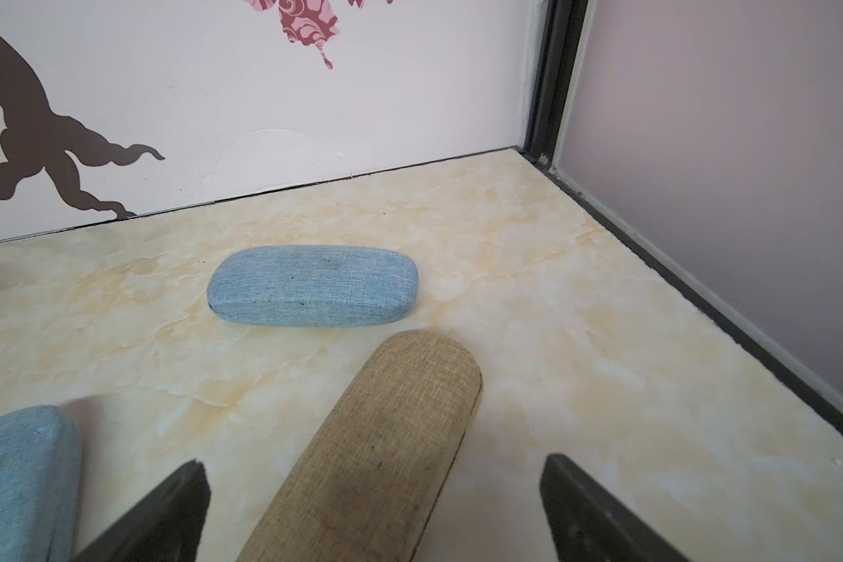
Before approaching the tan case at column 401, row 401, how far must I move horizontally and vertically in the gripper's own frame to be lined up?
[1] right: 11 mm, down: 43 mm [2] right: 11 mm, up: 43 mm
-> 1
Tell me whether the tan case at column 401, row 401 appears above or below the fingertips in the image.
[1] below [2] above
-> 2
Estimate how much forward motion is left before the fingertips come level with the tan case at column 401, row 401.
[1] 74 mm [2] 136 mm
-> 1
